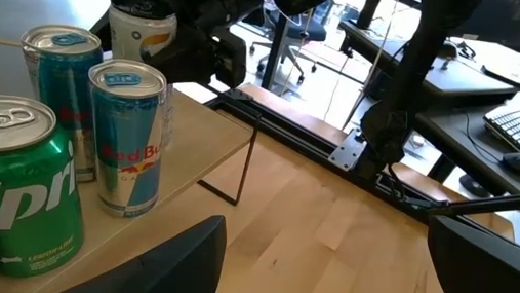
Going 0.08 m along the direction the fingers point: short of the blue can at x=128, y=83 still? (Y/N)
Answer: Y
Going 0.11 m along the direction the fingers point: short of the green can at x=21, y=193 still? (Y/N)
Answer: N
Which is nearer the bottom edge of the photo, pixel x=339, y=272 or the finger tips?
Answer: pixel x=339, y=272
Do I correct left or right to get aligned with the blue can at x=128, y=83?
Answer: left
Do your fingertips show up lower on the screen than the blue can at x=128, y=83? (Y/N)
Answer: Y
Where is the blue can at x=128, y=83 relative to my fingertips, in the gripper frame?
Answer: 0.132 m left / 0.033 m up / 0.152 m forward
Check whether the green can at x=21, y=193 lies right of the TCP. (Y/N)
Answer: N
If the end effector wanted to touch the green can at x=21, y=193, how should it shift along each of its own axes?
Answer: 0.172 m left / 0.024 m down / 0.080 m forward
